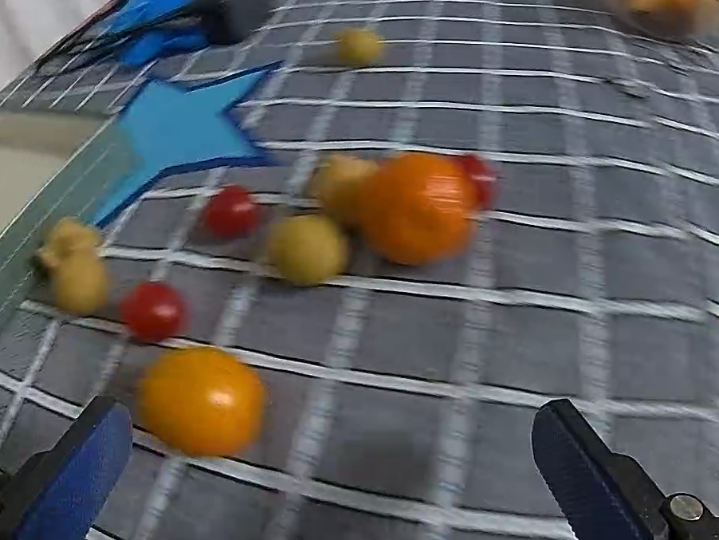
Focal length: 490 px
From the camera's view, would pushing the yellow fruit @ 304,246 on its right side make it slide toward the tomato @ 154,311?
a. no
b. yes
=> b.
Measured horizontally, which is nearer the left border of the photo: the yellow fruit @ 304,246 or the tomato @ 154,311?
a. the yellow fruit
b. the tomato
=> b.
